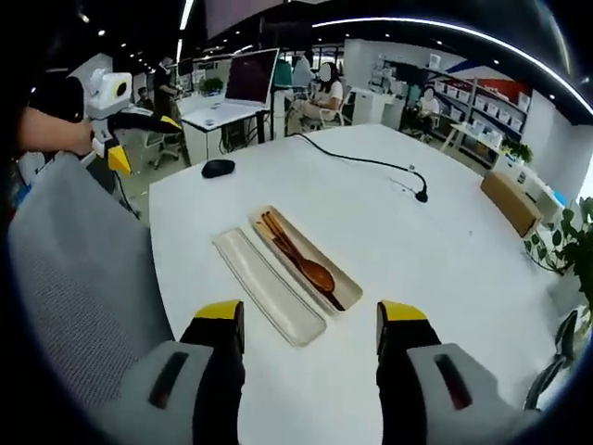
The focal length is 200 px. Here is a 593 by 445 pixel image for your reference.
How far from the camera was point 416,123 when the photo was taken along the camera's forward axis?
3730 mm

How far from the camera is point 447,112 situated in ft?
12.339

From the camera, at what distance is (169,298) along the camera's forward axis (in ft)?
0.748

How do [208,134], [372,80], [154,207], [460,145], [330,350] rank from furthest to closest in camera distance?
[372,80], [460,145], [208,134], [154,207], [330,350]

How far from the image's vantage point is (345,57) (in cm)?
413.1

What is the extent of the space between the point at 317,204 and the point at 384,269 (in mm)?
196

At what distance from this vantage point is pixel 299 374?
0.176 meters

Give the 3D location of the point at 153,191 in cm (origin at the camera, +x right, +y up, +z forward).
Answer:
(-44.5, 7.1, 43.7)

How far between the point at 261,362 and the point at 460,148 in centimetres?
555.9

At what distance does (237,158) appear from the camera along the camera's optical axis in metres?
0.580

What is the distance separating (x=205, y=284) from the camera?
0.850 feet

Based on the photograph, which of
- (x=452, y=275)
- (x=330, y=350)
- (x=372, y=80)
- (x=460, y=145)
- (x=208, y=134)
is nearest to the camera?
(x=330, y=350)

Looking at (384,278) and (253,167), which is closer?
(384,278)

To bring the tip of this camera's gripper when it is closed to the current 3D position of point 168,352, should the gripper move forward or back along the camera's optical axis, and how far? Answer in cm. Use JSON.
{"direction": "back", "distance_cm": 8.0}

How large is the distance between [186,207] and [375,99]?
3797 mm

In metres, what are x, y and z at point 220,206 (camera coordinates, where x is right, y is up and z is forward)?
(-0.189, 0.021, 0.398)

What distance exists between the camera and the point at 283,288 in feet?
0.876

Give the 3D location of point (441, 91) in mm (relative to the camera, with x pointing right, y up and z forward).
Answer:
(3692, 3430, 3601)

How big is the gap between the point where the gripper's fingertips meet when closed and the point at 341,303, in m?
0.133

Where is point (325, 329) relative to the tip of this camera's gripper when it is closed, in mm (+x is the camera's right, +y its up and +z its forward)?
(13, -92, 95)

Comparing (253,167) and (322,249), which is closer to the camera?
(322,249)

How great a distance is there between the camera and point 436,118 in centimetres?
354.6

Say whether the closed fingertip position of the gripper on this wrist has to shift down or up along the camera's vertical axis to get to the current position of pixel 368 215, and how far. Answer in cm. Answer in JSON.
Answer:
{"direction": "up", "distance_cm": 5.7}

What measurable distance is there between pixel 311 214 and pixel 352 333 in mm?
237

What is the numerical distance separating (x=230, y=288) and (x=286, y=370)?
0.142m

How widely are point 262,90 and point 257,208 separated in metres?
0.504

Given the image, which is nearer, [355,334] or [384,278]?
[355,334]
